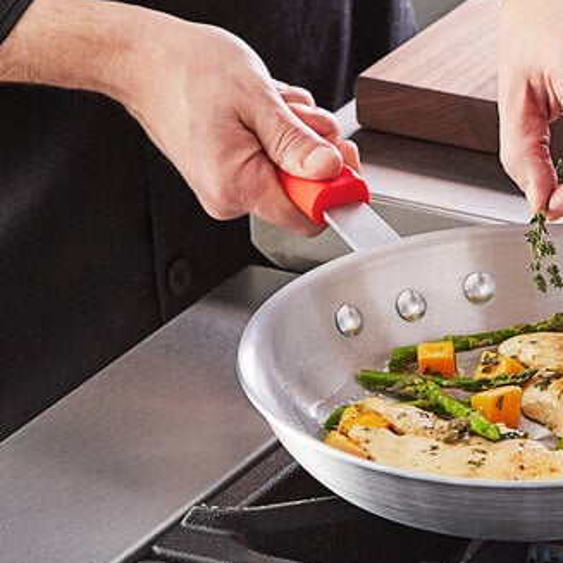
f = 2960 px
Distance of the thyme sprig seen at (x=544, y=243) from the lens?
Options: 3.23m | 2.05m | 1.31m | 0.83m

1.31m

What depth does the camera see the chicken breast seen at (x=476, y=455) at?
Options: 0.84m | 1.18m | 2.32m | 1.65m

1.18m

